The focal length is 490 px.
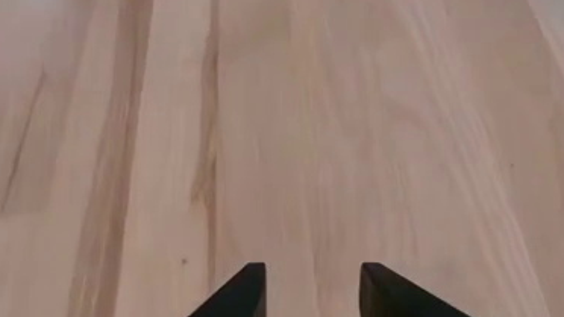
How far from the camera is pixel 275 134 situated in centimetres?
26.7

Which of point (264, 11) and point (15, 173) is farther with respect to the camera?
point (264, 11)

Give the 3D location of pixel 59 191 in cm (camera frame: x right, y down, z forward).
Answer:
(-12.1, 1.8, 26.3)

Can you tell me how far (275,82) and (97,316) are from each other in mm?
158

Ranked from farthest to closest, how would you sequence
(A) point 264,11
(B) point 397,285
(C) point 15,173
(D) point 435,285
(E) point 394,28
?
(A) point 264,11 > (E) point 394,28 > (C) point 15,173 > (D) point 435,285 > (B) point 397,285

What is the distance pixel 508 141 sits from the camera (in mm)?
245

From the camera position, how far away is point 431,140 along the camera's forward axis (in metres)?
0.252

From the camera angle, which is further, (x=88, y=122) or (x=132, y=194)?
(x=88, y=122)

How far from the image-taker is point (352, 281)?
0.214 meters

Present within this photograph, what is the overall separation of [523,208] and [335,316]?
99 millimetres

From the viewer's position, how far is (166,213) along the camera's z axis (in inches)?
9.71

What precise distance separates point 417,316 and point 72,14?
35.0 cm

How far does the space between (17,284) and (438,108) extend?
0.232 meters

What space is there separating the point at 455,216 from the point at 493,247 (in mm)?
21

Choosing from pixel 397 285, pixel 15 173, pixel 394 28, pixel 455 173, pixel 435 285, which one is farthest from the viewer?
pixel 394 28

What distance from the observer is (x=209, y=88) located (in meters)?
0.293

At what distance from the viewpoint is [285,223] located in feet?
0.770

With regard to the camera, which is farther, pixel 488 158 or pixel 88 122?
pixel 88 122

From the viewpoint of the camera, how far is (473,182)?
0.235 metres

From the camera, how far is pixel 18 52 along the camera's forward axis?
0.338 metres

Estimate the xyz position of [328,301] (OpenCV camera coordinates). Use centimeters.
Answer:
(2.0, 6.2, 21.0)

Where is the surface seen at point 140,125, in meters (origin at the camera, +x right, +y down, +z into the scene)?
(-0.082, -0.019, 0.283)

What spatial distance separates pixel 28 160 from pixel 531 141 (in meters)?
0.271
